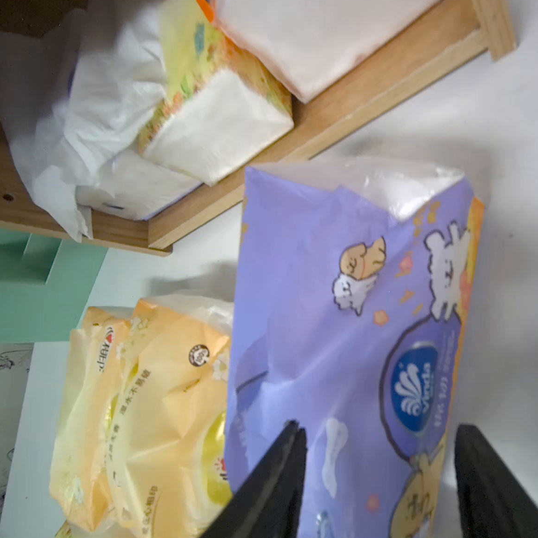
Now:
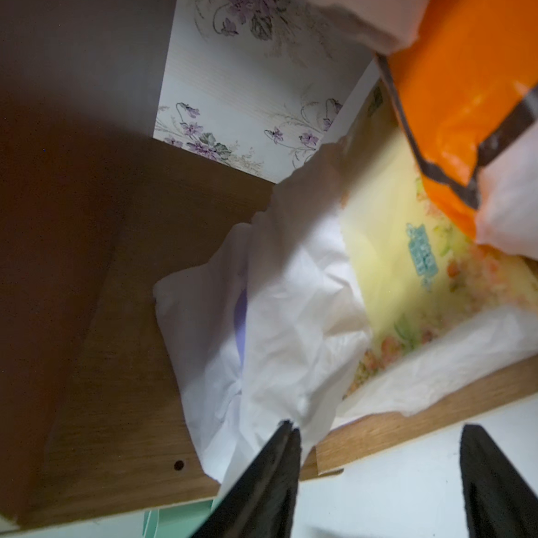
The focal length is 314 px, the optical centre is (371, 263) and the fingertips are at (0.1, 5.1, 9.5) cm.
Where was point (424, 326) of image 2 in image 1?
[194, 83]
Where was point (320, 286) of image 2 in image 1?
[139, 58]
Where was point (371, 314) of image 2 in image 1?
[169, 78]
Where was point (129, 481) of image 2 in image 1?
out of view
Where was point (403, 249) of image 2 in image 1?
[191, 37]
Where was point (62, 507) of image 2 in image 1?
out of view
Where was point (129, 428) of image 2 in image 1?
out of view
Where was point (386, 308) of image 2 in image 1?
[177, 74]
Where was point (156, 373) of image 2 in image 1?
out of view
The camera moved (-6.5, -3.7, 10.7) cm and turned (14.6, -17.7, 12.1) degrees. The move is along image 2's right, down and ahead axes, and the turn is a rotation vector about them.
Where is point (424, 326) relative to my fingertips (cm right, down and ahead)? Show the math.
Same point in image 1: (194, 83)
Lens distortion: small
Corrected for the turn = (194, 83) rotated by (-14.6, 17.7, -12.1) degrees = (296, 214)
Disparity in x = 296 - 424 = -128 px
Pixels from centre = 296 - 371 = -75 px
Depth = (focal length · move right - pixels from centre · move ahead) / disparity = (314 · (-6.5) - (-75) · 10.7) / (-128) = (-2041 - (-802.5)) / (-128) = -1238.5 / (-128) = 9.7 cm
Right of the camera = (x - centre x) · depth / focal length = (424 - 371) · 9.7 / 314 = 1.6 cm
Down from the camera = (y - centre y) · depth / focal length = (326 - 263) · 9.7 / 314 = 1.9 cm
Offset = (right, down, depth) - fingertips = (1.6, 1.9, 9.7) - (0.1, 5.1, 9.5) = (1.5, -3.2, 0.2) cm
Would closing now pinch that exact spot? no
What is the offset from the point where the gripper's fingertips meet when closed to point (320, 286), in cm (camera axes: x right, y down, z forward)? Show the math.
Same point in image 1: (139, 58)
Lens distortion: small, but non-square pixels can throw off triangulation
Depth by eye ≈ 12.2 cm
Right of the camera = (x - centre x) · depth / focal length = (320 - 371) · 12.2 / 314 = -2.0 cm
Down from the camera = (y - centre y) · depth / focal length = (286 - 263) · 12.2 / 314 = 0.9 cm
Offset = (right, down, depth) - fingertips = (-2.0, 0.9, 12.2) - (0.1, 5.1, 9.5) = (-2.1, -4.2, 2.7) cm
Would closing now pinch that exact spot? no
